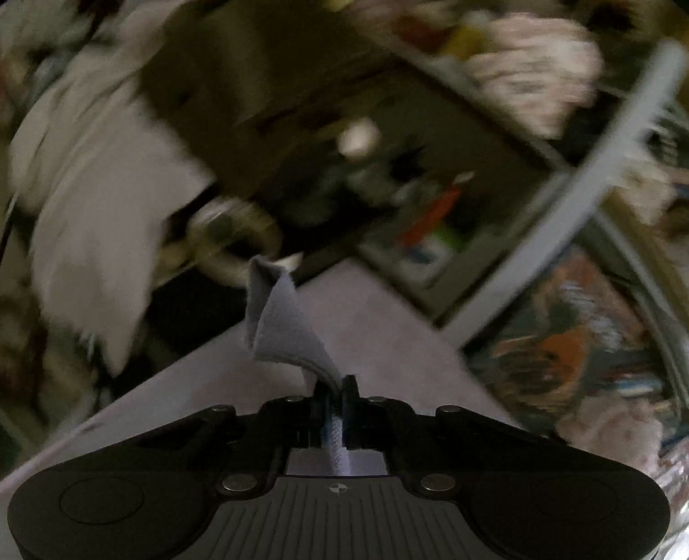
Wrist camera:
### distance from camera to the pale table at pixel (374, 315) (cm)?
The camera is 41.6 cm from the pale table at pixel (374, 315).

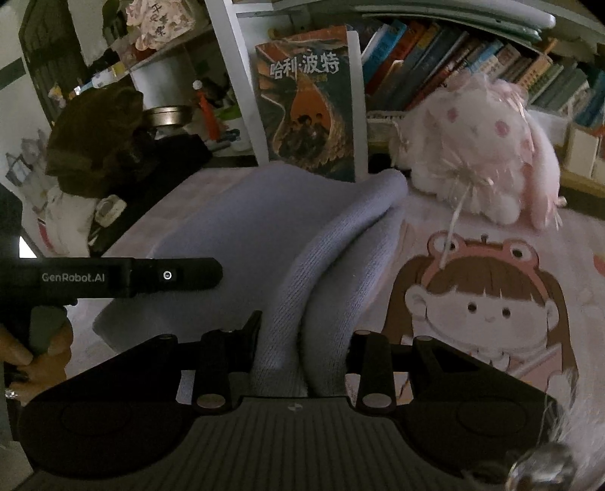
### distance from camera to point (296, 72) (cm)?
The camera is 34.9 cm from point (296, 72).

